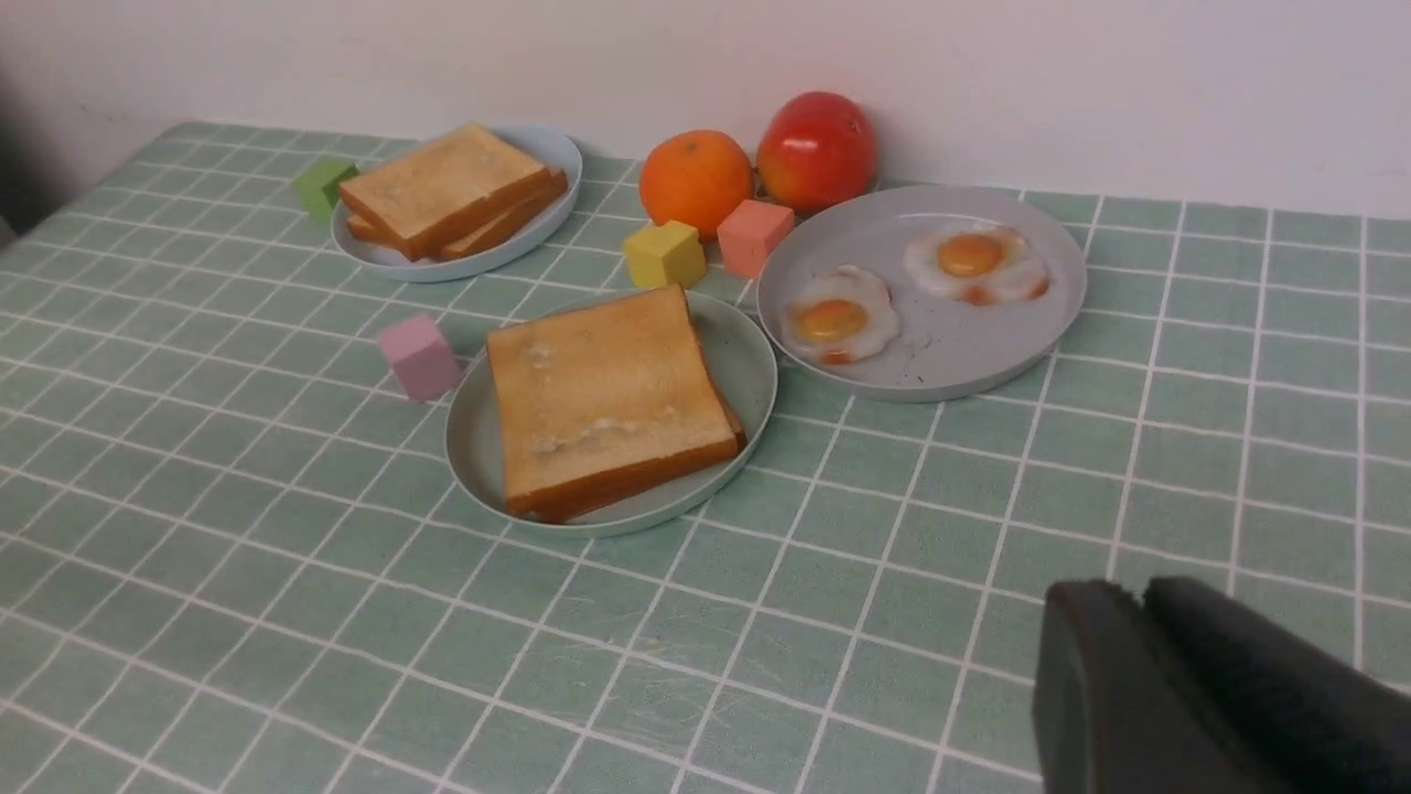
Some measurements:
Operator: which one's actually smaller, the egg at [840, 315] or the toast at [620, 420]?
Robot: The egg.
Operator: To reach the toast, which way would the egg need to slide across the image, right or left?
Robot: Left.
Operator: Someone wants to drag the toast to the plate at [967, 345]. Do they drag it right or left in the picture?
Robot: Right.
